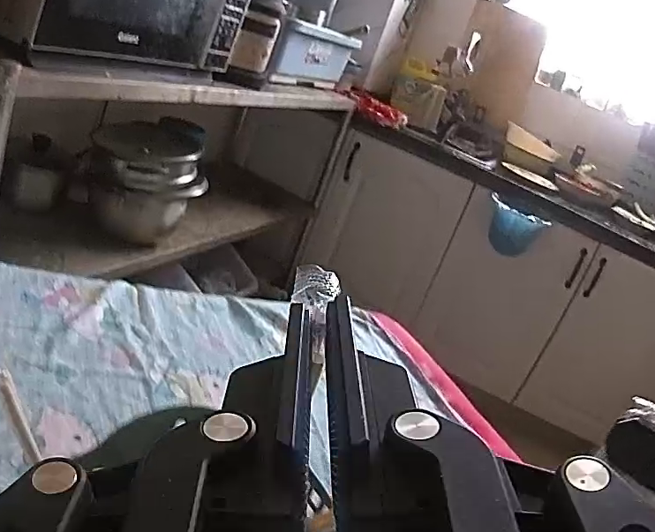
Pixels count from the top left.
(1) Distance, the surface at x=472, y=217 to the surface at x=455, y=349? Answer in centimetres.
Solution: 42 cm
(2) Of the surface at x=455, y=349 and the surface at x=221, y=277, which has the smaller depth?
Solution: the surface at x=221, y=277
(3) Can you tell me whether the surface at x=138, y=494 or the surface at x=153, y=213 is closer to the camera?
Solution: the surface at x=138, y=494
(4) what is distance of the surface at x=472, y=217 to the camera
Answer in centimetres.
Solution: 154 cm
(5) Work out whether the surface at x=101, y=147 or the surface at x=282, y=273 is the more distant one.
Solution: the surface at x=282, y=273
